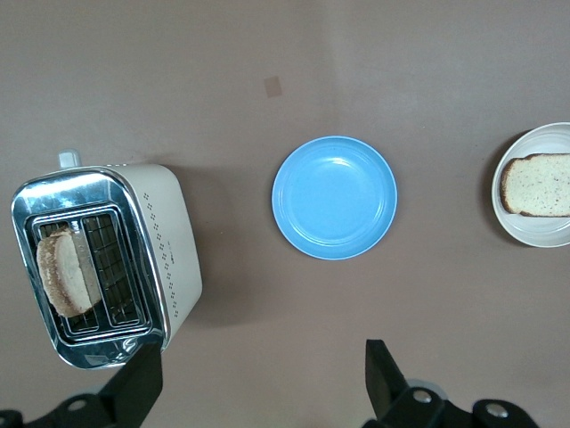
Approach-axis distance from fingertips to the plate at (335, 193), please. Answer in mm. The plate at (335, 193) is 407 millimetres ahead.
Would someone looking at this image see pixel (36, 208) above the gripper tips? Yes.
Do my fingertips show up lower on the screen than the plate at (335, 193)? Yes.
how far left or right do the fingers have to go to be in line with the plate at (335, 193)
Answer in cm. Should be 9 centimetres to the right.
